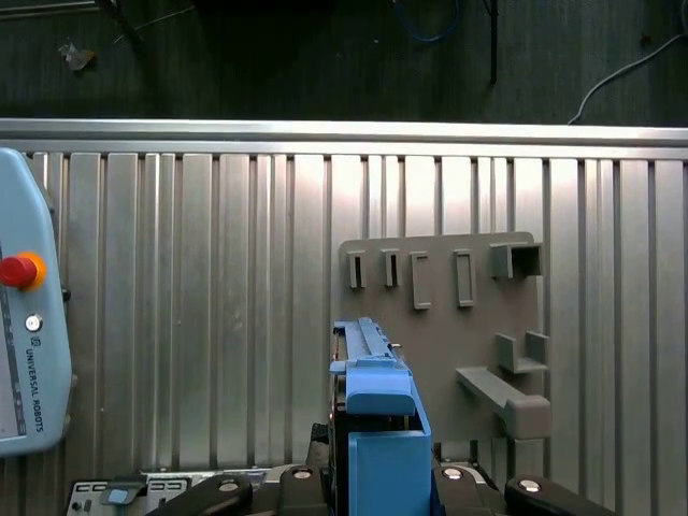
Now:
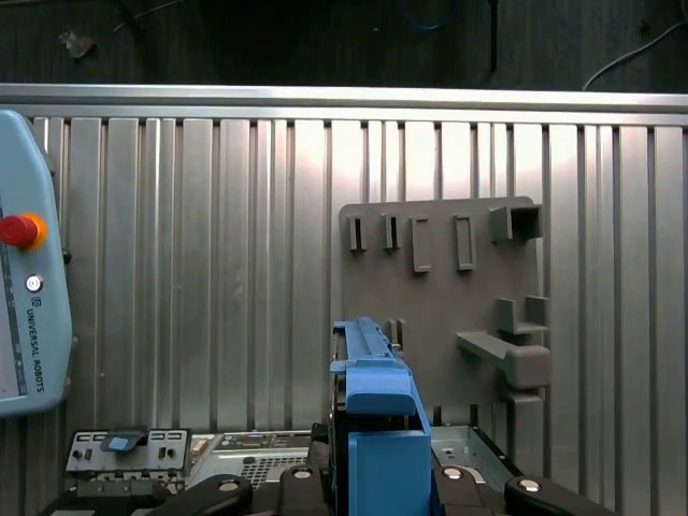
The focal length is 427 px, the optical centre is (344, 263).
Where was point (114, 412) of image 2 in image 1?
[114, 449]
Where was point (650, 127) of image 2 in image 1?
[651, 161]
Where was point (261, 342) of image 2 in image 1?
[261, 378]
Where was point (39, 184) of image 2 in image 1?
[38, 223]
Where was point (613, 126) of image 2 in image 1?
[613, 160]
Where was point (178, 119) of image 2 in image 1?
[178, 154]
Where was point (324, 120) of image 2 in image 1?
[324, 155]
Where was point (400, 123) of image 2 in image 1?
[400, 157]
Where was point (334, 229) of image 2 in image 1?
[334, 265]
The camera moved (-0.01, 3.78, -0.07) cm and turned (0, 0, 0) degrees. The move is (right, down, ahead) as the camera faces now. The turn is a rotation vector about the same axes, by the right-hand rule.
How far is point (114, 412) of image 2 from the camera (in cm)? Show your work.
In image 1: (114, 449)
Lens distortion: small
Without the rotation = (114, 449) rotated by (0, 0, 0) degrees = (114, 449)
Shift in y = 449 − 412 = 37 px
Pixels from centre = 449 − 263 = 186 px
Depth = (focal length × move down − pixels from centre × move ahead) / shift = (427 × 3.78 − 186 × (-0.07)) / 37 = (1614.06 − (-13.02)) / 37 = 1627.08 / 37 = 44.0 cm
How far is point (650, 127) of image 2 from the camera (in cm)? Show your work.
In image 1: (651, 161)
Lens distortion: small
Without the rotation = (651, 161) rotated by (0, 0, 0) degrees = (651, 161)
Shift in y = 161 − 127 = 34 px
Pixels from centre = 161 − 263 = -102 px
Depth = (focal length × move down − pixels from centre × move ahead) / shift = (427 × 3.78 − (-102) × (-0.07)) / 34 = (1614.06 − 7.14) / 34 = 1606.92 / 34 = 47.3 cm
